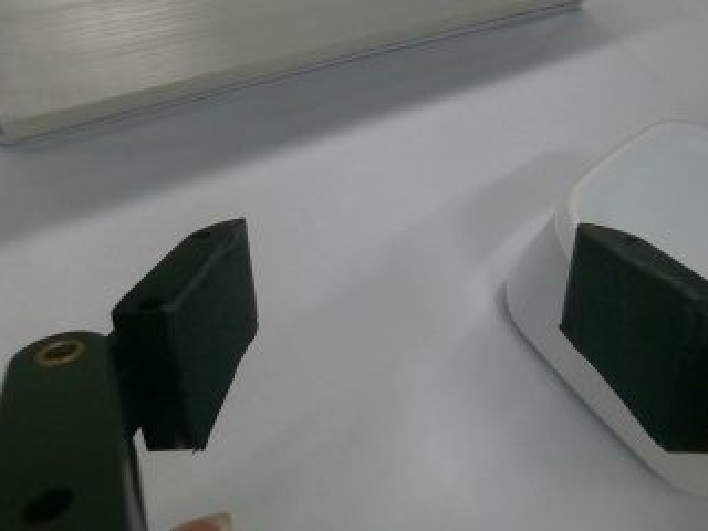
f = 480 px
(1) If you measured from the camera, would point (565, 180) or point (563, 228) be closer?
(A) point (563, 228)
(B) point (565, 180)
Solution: (A)
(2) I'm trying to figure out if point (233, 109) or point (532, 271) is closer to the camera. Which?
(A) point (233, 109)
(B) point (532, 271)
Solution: (B)
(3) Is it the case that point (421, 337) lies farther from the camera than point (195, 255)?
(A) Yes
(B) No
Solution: (A)
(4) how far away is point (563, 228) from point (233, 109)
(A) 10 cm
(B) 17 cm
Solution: (B)
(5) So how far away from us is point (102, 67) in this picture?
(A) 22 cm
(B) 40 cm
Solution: (A)
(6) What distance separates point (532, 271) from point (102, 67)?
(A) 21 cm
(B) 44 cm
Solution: (A)
